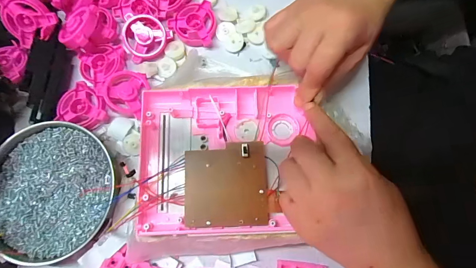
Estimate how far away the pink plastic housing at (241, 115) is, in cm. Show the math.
Opposite edges: (140, 135), (314, 135)
Actual size ≈ 16.1 cm
Size in pixels = 314 - 140 = 174 px
Focal length ≈ 300 px
Depth = focal length · actual size / size in pixels = 300 · 16.1 / 174 = 27.8 cm
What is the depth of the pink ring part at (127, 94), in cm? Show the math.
Opposite edges: (98, 90), (141, 105)
Actual size ≈ 4.9 cm
Size in pixels = √((141 - 98)² + (105 - 90)²) = 46 px
Depth = focal length · actual size / size in pixels = 300 · 4.9 / 46 = 32.0 cm
